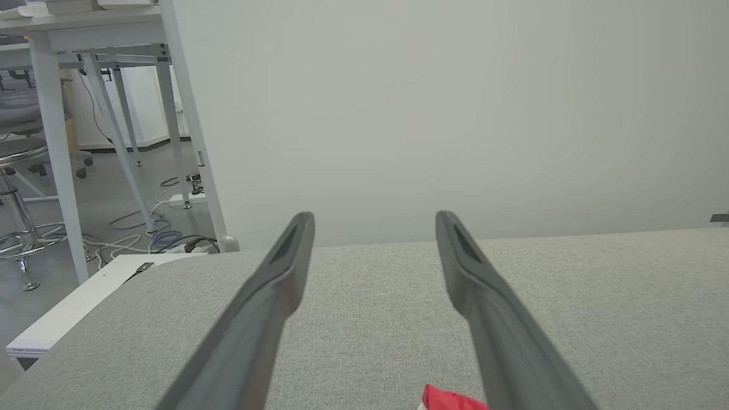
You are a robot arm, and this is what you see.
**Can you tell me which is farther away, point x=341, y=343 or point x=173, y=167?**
Point x=173, y=167

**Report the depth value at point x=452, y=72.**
58.0 centimetres

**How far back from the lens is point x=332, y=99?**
61.4 centimetres

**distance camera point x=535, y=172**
65.5 centimetres

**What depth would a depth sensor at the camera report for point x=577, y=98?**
58.9 centimetres

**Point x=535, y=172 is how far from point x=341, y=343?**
56.1 centimetres

